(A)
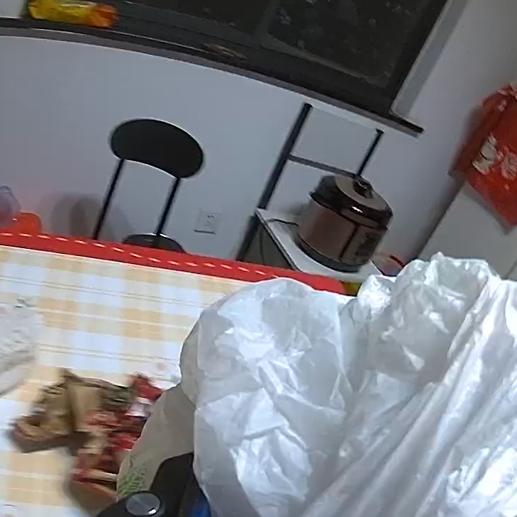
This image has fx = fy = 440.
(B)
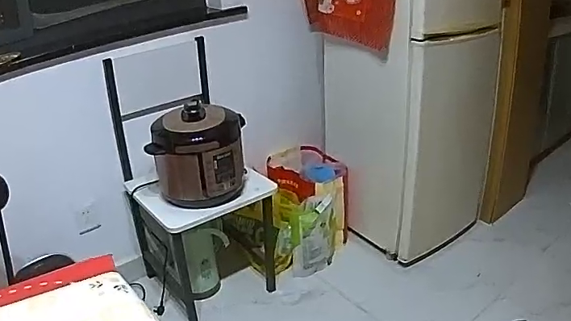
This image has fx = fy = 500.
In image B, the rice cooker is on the left.
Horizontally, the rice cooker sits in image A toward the right.
